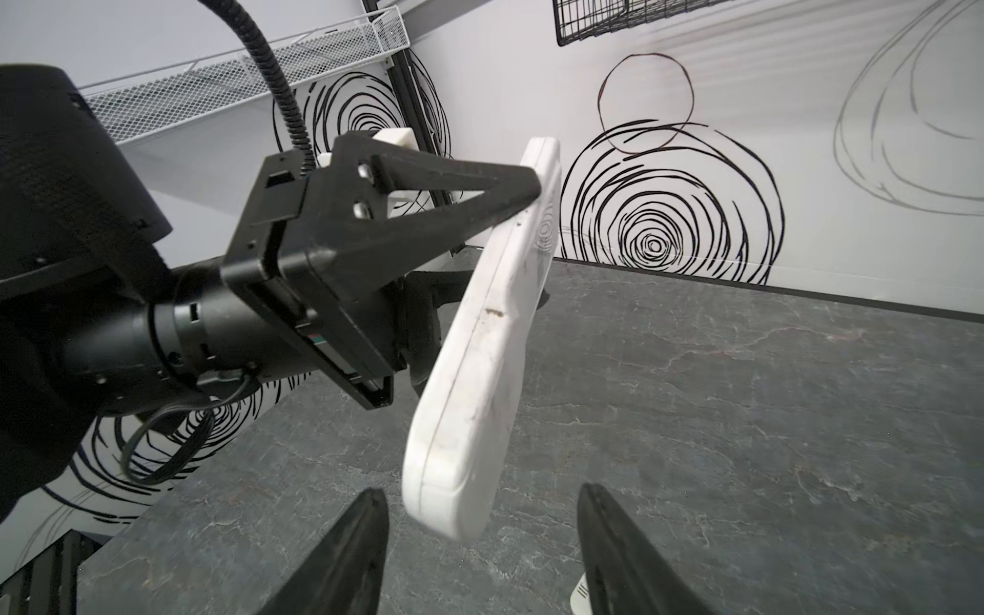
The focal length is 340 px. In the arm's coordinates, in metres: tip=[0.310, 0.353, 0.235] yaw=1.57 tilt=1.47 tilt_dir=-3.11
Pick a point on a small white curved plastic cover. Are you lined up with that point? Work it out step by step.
Small white curved plastic cover: at (469, 400)
Going straight down, the gripper lands at: (477, 502)
Error right in the picture ≈ 0.005 m (as if seen from straight overhead; perspective puts the point's pixel left of the landing spot)
Error up in the picture ≈ 0.010 m
Picture right, in the arm's axes = (cos(yaw), sin(yaw)) = (cos(1.57), sin(1.57)) = (0.001, 1.000)
Picture up, in the arm's axes = (-sin(yaw), cos(yaw)) = (-1.000, 0.001)
Move = error right × picture right + error up × picture up = 0.005 × (0.001, 1.000) + 0.010 × (-1.000, 0.001) = (-0.010, 0.005) m
Target = tip + move = (0.310, 0.353) + (-0.010, 0.005) = (0.300, 0.358) m
Distance to move = √((-0.010)² + 0.005²) = 0.011 m
Lined up (within 0.02 m)? 0.011 < 0.02, so yes
